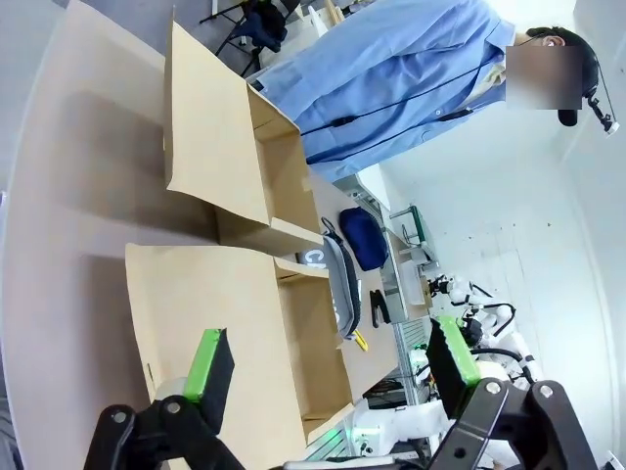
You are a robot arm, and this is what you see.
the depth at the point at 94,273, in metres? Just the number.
0.294
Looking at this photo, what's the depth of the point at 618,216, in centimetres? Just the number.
239.5
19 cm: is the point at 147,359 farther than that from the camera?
yes
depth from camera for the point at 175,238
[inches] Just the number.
16.2
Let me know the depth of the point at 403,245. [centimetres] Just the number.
267.4
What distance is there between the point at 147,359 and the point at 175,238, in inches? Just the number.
7.4
